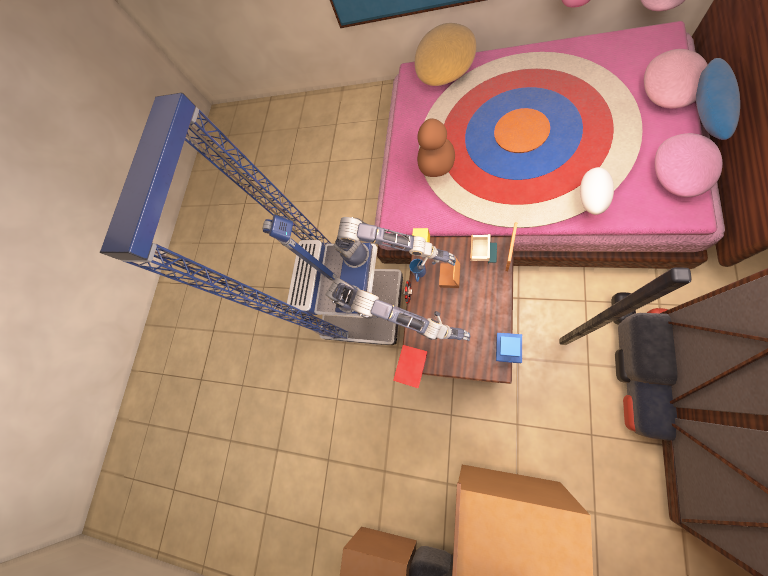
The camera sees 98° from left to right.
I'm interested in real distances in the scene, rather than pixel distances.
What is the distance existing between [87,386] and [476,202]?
3.591m

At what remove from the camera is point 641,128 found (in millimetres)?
2128

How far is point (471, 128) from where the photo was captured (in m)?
2.426

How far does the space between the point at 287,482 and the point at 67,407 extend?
6.458 feet

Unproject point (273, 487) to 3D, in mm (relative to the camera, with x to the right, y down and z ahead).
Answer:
(-863, 1558, 2614)

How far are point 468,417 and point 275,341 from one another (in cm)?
173.1

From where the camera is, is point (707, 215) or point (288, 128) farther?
point (288, 128)

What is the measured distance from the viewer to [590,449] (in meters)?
2.161

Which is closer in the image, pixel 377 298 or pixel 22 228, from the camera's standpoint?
pixel 377 298

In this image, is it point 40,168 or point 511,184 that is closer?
point 511,184

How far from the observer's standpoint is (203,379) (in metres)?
3.051

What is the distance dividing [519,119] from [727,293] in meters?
1.572

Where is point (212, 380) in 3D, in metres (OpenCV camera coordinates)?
(-1.550, 0.836, 3.024)

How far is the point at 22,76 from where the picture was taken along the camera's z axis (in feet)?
8.018

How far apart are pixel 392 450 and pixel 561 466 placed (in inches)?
44.49

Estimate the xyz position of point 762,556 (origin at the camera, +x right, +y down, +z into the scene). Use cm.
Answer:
(148.0, 105.0, 130.9)

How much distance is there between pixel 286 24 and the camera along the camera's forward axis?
3.057 m

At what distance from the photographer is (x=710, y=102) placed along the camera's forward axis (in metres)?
1.893

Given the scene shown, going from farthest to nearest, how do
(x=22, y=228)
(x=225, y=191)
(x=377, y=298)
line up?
1. (x=225, y=191)
2. (x=22, y=228)
3. (x=377, y=298)

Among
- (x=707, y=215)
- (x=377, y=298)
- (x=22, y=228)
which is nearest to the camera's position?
(x=377, y=298)

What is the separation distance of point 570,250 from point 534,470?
1.487 metres

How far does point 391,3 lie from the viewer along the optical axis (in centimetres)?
275.9

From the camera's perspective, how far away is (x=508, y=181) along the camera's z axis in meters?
2.248
